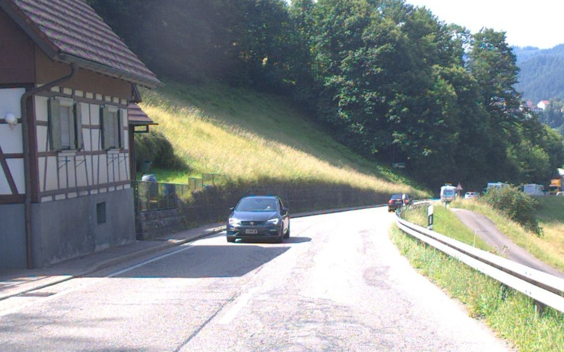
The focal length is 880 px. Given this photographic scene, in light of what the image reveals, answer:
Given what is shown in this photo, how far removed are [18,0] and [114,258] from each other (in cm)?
565

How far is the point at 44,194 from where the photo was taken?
1792 cm

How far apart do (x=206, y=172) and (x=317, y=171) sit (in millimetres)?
23826

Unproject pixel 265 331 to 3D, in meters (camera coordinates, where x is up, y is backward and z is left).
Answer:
(-1.67, -9.86, 0.18)

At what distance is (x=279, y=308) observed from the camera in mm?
11870

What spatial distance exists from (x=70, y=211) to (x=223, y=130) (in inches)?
2116

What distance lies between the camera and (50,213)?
59.5 ft

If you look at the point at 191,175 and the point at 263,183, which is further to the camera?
the point at 263,183

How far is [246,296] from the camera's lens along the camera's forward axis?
43.3 feet

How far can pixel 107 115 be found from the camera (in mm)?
22641

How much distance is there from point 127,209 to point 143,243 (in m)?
1.07

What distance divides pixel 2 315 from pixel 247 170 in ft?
154

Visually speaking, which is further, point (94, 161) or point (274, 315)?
point (94, 161)

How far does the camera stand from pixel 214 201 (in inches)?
1751

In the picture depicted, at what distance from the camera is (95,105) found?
22.0 meters

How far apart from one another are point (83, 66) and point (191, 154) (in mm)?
31943

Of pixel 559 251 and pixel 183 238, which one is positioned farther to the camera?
pixel 559 251

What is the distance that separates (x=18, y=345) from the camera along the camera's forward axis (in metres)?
5.52

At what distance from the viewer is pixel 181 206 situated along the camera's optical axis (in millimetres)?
35109

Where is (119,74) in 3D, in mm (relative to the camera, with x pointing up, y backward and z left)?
(2243, -20646, 3758)

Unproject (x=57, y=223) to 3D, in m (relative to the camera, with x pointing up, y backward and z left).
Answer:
(-0.95, -18.45, 4.63)

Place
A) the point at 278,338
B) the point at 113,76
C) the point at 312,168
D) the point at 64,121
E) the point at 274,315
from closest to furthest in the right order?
the point at 278,338
the point at 274,315
the point at 64,121
the point at 113,76
the point at 312,168

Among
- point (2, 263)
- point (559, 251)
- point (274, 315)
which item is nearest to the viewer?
point (2, 263)
